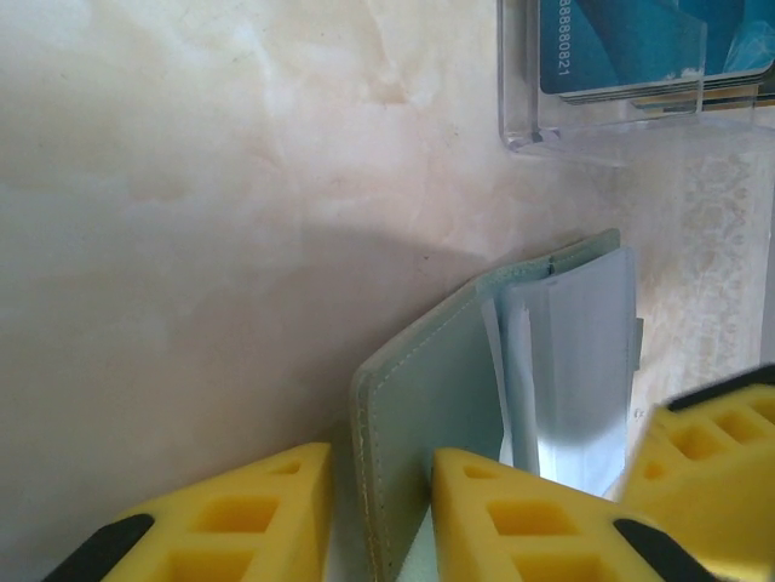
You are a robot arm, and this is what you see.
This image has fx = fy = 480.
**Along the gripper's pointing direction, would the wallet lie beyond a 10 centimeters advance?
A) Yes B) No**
B

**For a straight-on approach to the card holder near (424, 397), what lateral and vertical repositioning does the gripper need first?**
0.8 centimeters to the right, 1.2 centimeters up

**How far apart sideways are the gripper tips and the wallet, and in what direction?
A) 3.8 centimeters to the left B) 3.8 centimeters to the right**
B

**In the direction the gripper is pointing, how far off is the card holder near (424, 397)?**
0.8 centimeters

